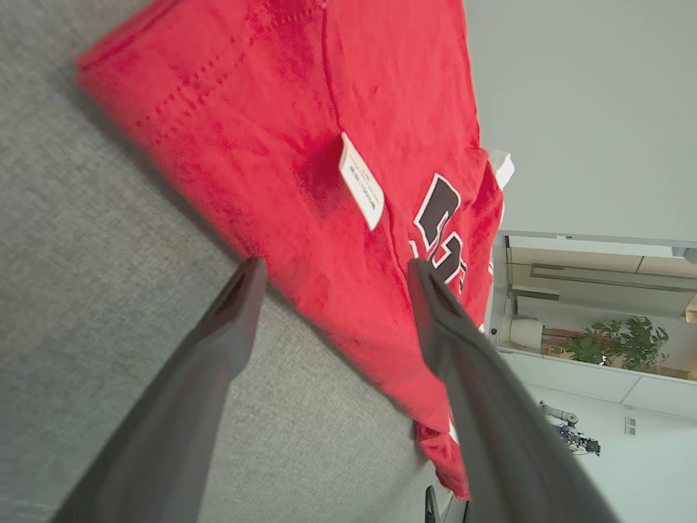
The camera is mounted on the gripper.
> Looking at this photo, is pixel 72,213 or pixel 308,39 farther from where the picture was taken?
pixel 308,39
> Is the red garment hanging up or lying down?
The red garment is lying down, spread out on a grey surface.
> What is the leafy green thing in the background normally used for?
It is a plant, normally used to decorate a room.
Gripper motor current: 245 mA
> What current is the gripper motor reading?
The gripper motor current reads 245 mA.
> What is the depth value of the red cloth @ 310,145 (m)? Leave out the unit.
0.117
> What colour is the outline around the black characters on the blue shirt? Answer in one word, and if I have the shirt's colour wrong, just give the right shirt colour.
Red
> From this vantage point, how far off is pixel 279,123 (m)? Leave out the unit.
0.106
> Judging by depth only, is pixel 668,59 nearer to the viewer than pixel 85,76?
No
